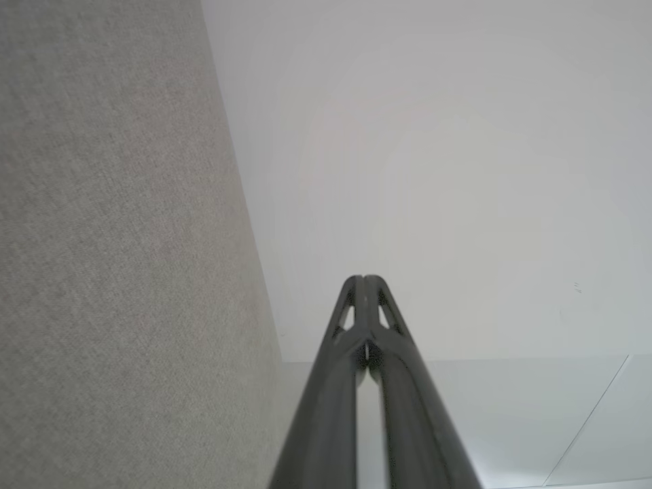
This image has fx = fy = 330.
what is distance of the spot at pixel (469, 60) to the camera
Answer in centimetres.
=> about 43.4 centimetres
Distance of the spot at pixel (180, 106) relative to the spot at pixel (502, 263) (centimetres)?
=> about 59.0 centimetres
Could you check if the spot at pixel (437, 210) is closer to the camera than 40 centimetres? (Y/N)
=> N
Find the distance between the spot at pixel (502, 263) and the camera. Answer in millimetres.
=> about 619 millimetres
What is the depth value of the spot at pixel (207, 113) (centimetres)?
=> about 31.9 centimetres
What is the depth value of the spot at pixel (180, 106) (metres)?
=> about 0.273 metres
